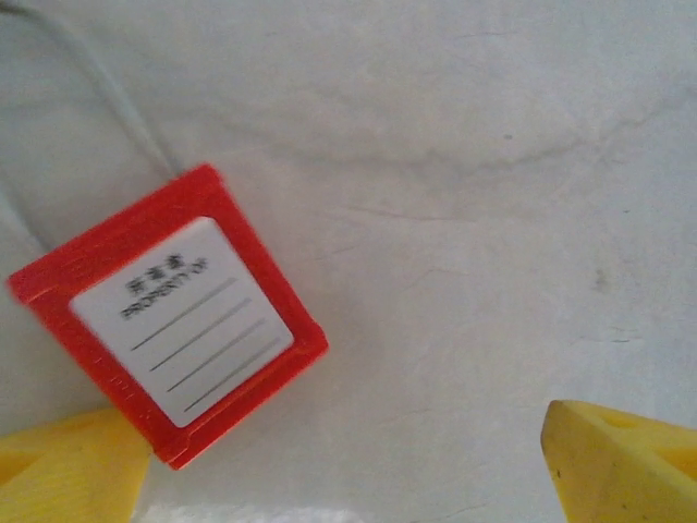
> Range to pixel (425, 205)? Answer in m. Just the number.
0.119
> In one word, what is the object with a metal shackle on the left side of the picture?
Padlock
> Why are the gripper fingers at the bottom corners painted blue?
They aren't blue; the gripper fingers are yellow.
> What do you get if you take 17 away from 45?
It's 28
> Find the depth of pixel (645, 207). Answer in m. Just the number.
0.159
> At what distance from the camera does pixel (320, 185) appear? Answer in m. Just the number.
0.106
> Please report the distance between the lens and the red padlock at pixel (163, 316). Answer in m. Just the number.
0.078
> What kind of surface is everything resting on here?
A pale, grey-veined marble-like surface
